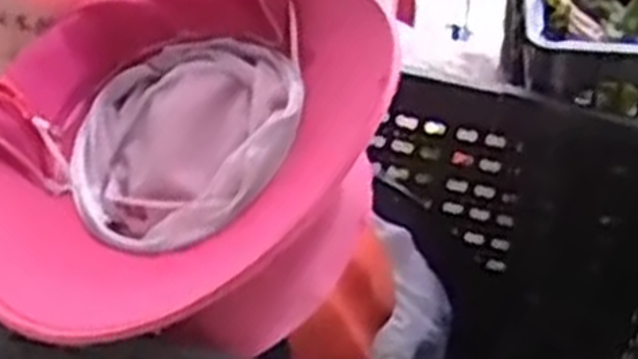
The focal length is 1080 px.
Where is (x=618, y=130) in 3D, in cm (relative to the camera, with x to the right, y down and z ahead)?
(25.2, -4.1, 89.2)

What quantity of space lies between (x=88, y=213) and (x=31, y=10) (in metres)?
0.246

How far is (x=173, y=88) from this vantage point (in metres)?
0.828

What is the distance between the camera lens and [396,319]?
87.5 cm

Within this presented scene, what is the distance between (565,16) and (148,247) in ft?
1.612

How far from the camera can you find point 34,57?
82.6 centimetres

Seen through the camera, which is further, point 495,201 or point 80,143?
point 495,201

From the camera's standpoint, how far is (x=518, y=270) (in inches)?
39.64

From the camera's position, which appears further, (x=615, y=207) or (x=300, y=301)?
(x=615, y=207)

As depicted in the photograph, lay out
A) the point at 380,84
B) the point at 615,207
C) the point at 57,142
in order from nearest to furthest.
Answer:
the point at 380,84 < the point at 57,142 < the point at 615,207

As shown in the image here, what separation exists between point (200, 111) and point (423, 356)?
26.7cm

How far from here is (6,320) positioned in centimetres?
67.5

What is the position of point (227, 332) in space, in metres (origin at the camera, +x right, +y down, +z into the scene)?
(-0.057, 0.097, 0.695)

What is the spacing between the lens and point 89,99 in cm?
84.3

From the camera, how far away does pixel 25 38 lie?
94.9cm

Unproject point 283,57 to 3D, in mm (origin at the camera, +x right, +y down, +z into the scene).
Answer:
(-27, -93, 818)

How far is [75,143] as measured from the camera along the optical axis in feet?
2.654

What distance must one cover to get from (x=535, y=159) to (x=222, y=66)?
289 millimetres

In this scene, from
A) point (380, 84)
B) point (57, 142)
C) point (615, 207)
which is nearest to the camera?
point (380, 84)

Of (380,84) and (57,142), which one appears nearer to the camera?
(380,84)

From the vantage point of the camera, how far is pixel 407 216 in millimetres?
905

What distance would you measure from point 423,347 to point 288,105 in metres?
0.241

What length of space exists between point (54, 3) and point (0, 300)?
1.075 ft
